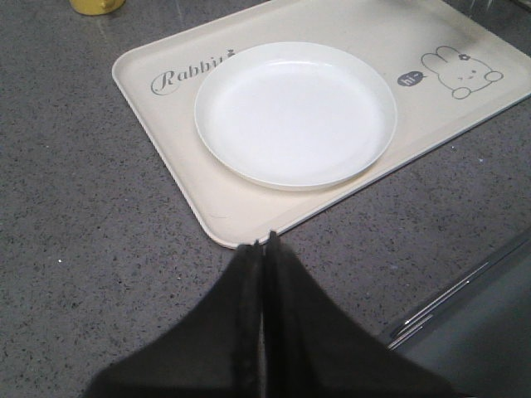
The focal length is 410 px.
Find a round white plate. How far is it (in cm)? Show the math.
Pixel: (294, 115)
Endpoints: (195, 116), (396, 116)
Span in pixels = 396 - 195 = 201 px
Actual span ~ 18.1 cm
Depth = focal length * actual span / span in pixels = 410 * 18.1 / 201 = 36.9 cm
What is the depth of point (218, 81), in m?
0.400
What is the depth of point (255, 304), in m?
0.092
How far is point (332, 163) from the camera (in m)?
0.352
